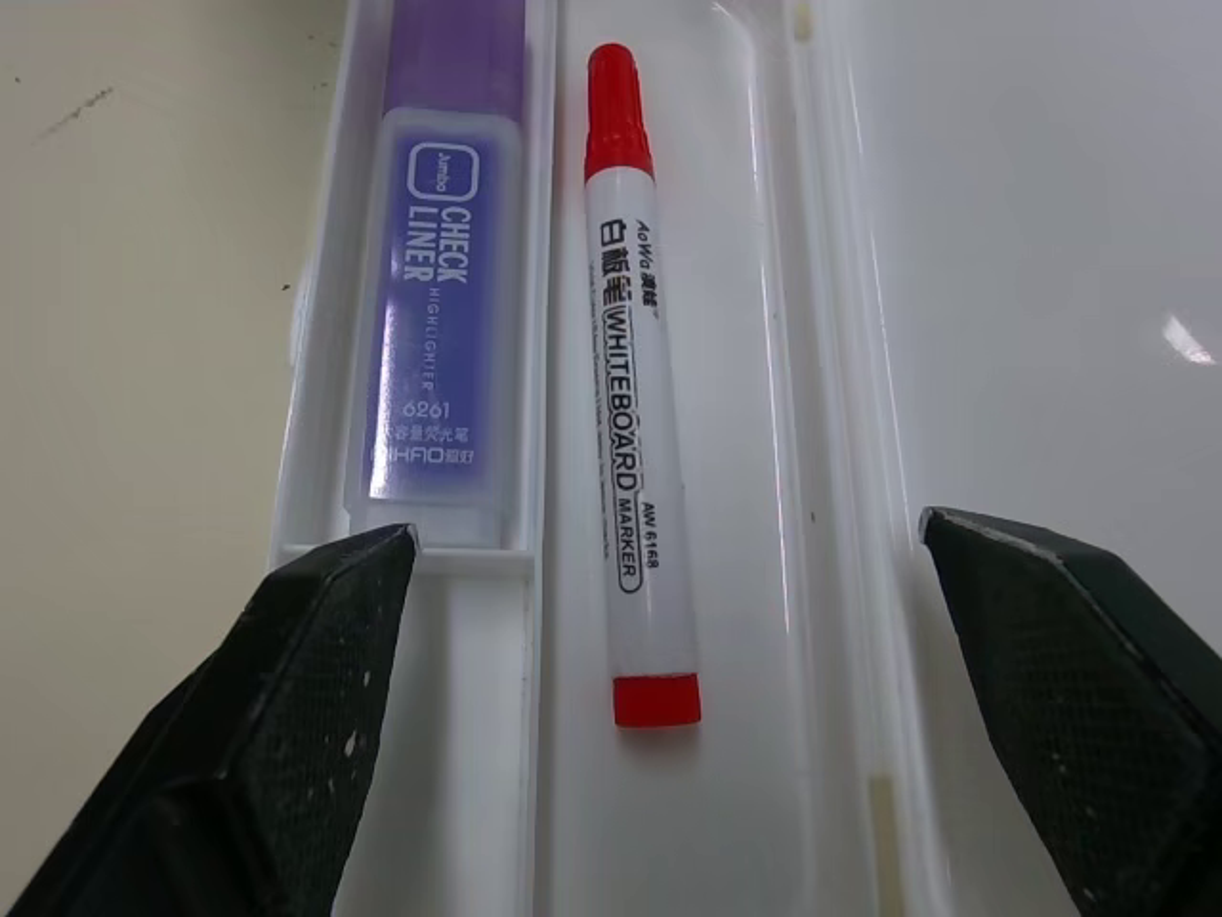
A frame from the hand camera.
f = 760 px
The thick purple marker at (442, 323) lies at a distance from the slim white red-capped marker at (634, 459) of about 3.8 centimetres.
For the slim white red-capped marker at (634, 459), the width is 1.3 centimetres.
The estimated width of the white-barrelled red marker at (634, 383) is 1.3 centimetres.
In camera coordinates, the white-barrelled red marker at (634, 383) has a depth of 12.6 centimetres.
